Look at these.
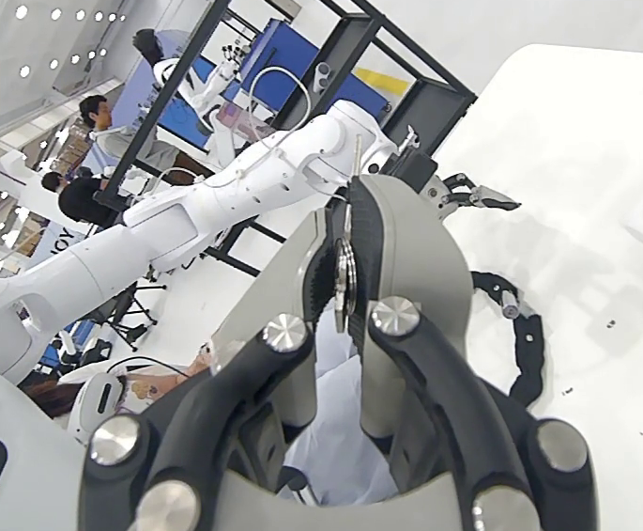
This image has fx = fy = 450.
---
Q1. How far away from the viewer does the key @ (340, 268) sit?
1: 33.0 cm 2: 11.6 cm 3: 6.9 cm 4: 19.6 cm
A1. 2

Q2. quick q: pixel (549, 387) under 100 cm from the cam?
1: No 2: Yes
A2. 2

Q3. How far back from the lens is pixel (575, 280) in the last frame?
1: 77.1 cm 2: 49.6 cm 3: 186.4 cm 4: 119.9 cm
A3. 2

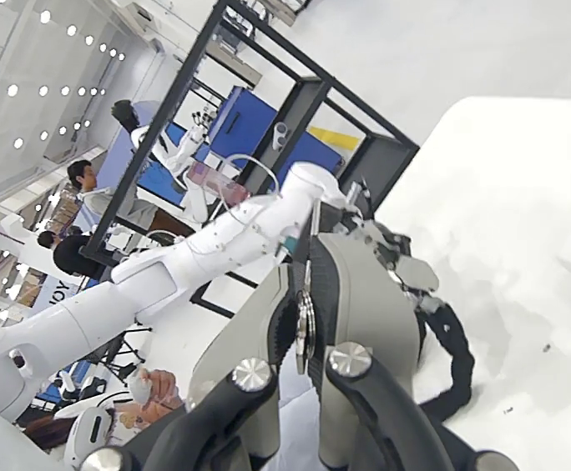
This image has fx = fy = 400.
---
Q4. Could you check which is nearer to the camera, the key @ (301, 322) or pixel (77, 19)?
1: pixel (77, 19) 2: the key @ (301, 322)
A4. 2

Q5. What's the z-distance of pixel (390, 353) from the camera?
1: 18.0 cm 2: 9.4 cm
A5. 2

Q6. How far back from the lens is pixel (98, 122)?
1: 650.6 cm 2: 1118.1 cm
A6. 1

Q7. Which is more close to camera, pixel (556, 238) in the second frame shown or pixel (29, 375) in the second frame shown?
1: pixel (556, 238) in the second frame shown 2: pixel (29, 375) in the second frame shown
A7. 1

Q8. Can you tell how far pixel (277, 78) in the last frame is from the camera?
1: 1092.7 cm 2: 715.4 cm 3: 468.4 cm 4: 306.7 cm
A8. 3

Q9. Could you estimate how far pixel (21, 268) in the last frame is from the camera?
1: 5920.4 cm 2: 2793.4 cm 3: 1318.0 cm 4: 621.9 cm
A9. 4

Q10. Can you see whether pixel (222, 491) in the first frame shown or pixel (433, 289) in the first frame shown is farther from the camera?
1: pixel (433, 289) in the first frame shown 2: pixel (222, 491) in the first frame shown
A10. 1

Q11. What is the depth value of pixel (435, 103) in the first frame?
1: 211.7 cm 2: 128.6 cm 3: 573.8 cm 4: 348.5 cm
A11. 2

